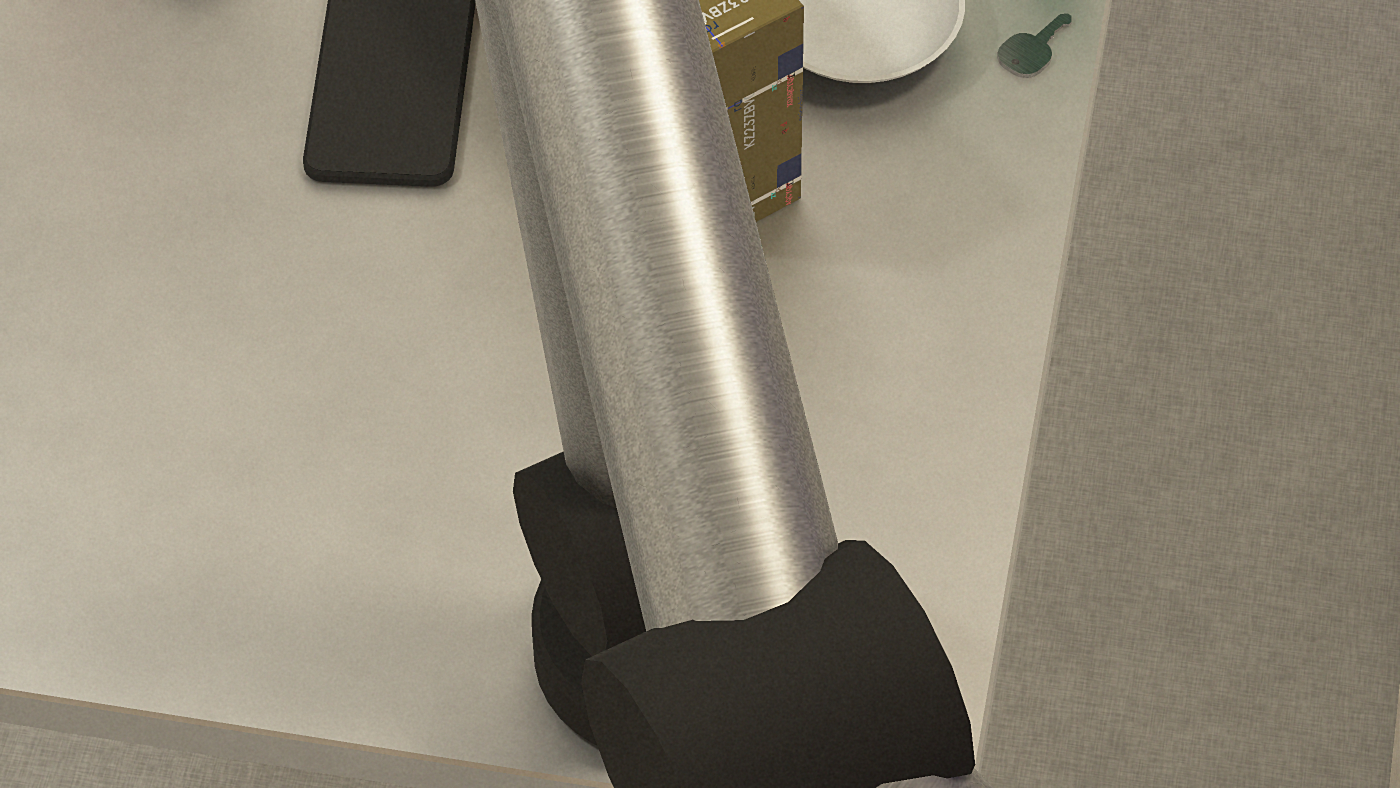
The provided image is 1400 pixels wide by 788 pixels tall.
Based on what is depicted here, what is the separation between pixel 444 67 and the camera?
2.101m

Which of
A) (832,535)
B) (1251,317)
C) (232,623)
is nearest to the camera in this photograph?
(832,535)

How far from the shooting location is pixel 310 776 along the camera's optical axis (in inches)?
113.63

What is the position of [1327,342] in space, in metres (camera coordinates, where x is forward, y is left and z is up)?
(3.102, -0.474, 0.039)

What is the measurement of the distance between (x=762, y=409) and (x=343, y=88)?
0.788 metres

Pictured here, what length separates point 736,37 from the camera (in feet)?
6.325

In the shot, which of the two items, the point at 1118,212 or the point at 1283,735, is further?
the point at 1118,212

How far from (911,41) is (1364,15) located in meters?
1.261

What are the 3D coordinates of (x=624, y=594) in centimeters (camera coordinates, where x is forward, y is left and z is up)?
(176.3, 3.2, -8.6)

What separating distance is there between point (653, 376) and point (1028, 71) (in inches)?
31.12

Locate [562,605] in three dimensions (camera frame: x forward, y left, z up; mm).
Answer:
(1823, 61, -94)

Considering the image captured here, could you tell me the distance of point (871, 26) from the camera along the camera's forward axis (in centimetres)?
212.0

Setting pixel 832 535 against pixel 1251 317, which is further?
pixel 1251 317

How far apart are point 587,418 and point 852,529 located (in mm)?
247

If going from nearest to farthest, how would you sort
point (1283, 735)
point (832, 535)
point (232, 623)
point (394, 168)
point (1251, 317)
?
point (832, 535)
point (232, 623)
point (394, 168)
point (1283, 735)
point (1251, 317)

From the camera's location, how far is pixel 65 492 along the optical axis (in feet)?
6.419

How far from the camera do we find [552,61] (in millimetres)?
1391

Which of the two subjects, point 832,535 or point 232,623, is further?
point 232,623

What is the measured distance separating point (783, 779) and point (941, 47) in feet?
2.778

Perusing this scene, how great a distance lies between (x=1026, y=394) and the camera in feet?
6.513

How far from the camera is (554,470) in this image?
178.0cm

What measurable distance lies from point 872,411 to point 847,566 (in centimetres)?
65.0

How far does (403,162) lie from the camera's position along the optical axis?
2064 mm
